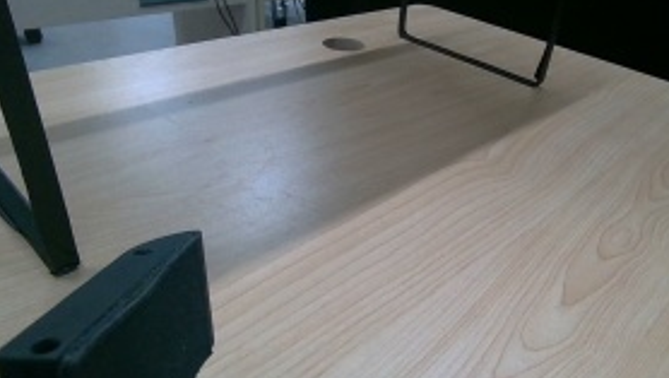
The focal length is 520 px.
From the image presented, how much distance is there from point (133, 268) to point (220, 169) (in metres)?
0.341

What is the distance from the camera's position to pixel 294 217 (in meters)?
0.361

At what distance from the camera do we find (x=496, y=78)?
2.041ft

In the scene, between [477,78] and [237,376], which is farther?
[477,78]

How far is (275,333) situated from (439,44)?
560 millimetres

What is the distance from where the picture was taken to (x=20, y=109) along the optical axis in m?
0.240

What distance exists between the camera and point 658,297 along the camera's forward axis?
11.80 inches

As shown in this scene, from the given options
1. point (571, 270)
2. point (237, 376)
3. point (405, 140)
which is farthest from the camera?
point (405, 140)

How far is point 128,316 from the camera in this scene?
6.9 cm

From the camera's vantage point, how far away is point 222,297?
0.967 feet

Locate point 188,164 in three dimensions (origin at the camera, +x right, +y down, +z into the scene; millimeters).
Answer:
(-111, -18, 419)

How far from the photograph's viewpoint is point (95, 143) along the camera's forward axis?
441 mm

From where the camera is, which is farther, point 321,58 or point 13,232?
point 321,58

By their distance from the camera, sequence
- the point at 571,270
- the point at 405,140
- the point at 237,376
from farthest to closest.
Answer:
the point at 405,140, the point at 571,270, the point at 237,376

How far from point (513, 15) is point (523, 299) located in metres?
1.107

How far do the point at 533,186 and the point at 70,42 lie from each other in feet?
7.787

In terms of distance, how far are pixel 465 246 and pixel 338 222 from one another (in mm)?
87

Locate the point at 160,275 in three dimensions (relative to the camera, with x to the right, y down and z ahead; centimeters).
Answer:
(-2.5, 1.3, 7.7)

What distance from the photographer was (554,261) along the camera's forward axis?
326 mm

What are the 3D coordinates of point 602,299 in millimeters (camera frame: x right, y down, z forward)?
(161, 66, 296)

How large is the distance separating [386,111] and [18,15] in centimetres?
132.3

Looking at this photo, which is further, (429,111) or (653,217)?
(429,111)

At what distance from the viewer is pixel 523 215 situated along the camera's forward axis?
0.372m
